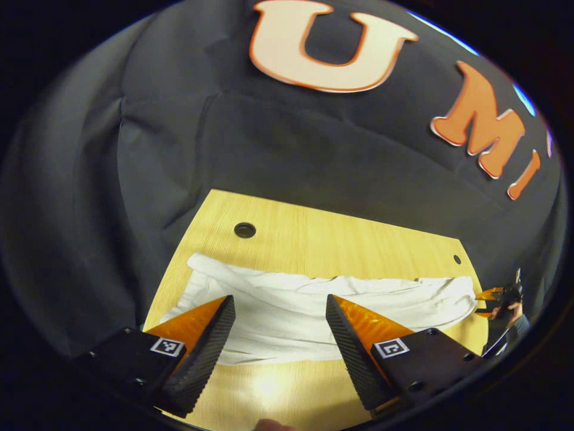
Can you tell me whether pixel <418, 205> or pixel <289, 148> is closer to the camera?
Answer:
pixel <289, 148>
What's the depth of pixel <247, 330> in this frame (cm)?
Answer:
about 31.0 cm
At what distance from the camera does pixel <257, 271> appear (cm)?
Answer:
about 42.7 cm
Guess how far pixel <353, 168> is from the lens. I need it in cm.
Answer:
about 48.6 cm
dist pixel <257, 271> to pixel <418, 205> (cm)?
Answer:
about 58.2 cm
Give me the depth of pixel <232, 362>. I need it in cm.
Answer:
about 24.7 cm
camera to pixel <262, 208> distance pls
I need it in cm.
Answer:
about 62.1 cm
